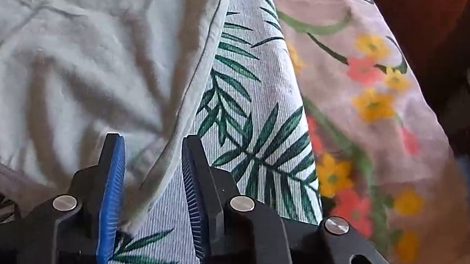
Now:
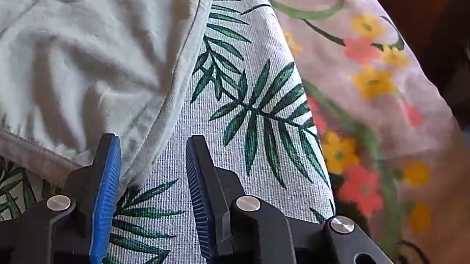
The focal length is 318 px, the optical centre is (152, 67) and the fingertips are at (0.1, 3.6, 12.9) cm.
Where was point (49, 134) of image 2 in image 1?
[41, 169]
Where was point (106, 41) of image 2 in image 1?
[106, 69]
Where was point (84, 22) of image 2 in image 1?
[84, 42]
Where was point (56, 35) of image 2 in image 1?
[53, 58]
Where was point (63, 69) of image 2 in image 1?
[60, 99]
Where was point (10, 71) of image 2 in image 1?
[4, 93]
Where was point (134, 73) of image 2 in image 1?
[135, 111]
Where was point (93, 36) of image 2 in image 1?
[92, 62]
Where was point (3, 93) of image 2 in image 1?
out of view
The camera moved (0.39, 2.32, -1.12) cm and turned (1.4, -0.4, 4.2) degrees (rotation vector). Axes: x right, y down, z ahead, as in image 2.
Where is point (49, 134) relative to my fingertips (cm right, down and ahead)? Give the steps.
Match in image 1: (41, 169)
Lens distortion: too large to triangulate
Depth: about 14.9 cm
Right of the camera: about -5.1 cm
Down from the camera: about 3.3 cm
From the fingertips = (right, down, depth) - fingertips = (-5.1, 3.3, 14.9) - (0.1, 3.6, 12.9) = (-5.2, -0.3, 2.0) cm
Would closing now pinch that exact spot? no
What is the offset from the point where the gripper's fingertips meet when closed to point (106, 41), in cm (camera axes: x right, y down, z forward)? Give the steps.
Match in image 1: (106, 69)
Lens distortion: small
Corrected for the turn = (106, 69) rotated by (-1.4, 0.4, -4.2) degrees = (109, 80)
Shift in y = 80 - 41 = 39 px
Pixels from centre = 80 - 67 = 13 px
Depth = (focal length * move down - pixels from centre * move ahead) / shift = (318 * 2.32 - 13 * (-1.12)) / 39 = (737.76 - (-14.56)) / 39 = 752.32 / 39 = 19.3 cm
Right of the camera = (x - centre x) * depth / focal length = (106 - 152) * 19.3 / 318 = -2.8 cm
Down from the camera = (y - centre y) * depth / focal length = (41 - 67) * 19.3 / 318 = -1.6 cm
From the fingertips = (right, down, depth) - fingertips = (-2.8, -1.6, 19.3) - (0.1, 3.6, 12.9) = (-2.9, -5.2, 6.4) cm
Would closing now pinch that exact spot? no
